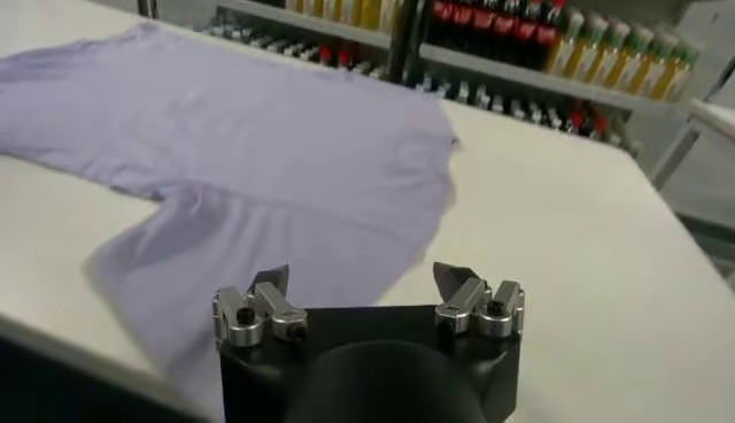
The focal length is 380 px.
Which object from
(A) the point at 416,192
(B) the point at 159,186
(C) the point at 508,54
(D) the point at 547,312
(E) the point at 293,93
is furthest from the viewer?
(C) the point at 508,54

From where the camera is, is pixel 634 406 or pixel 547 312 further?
pixel 547 312

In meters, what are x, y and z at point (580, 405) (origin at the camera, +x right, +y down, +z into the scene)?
(0.131, 0.118, 0.236)

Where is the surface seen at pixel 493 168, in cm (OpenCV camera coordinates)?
(15.3, -6.0, 47.8)

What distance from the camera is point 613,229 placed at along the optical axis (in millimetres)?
411

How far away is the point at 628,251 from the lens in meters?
0.38

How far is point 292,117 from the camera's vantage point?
1.600ft

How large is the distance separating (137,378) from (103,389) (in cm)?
2.3

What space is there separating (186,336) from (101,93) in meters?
0.38

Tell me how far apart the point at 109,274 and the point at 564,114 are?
5.108 feet

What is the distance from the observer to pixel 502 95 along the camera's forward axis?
154.7 cm

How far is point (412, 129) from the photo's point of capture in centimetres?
52.7

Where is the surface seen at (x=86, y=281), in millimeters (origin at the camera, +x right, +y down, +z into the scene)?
(-186, 42, 246)

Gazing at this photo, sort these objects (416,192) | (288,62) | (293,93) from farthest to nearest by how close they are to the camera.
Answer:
(288,62) → (293,93) → (416,192)

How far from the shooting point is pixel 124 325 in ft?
0.74

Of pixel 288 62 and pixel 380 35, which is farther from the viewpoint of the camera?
pixel 380 35

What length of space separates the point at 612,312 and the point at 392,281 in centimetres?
18.2

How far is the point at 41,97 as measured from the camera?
418 millimetres

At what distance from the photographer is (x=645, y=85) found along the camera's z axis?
125.8 cm

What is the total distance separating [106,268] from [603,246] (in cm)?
43.2

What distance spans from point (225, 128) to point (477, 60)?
1113mm

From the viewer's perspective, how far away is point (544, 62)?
132.1 cm

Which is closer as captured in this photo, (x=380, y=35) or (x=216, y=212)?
(x=216, y=212)
